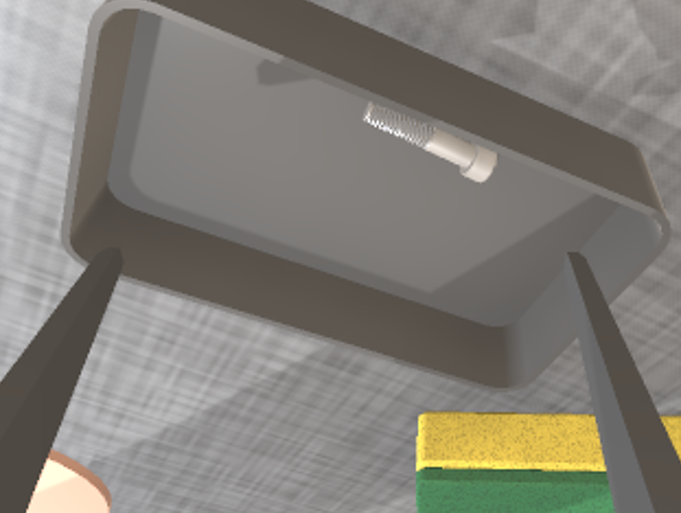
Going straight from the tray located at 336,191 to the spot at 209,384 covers 11 cm.
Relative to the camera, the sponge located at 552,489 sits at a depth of 22 cm.
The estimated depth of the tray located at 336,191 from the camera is 17 cm.
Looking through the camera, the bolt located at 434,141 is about 15 cm away.
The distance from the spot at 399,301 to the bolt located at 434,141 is 6 cm.
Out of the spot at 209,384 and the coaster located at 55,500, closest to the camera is the spot at 209,384.
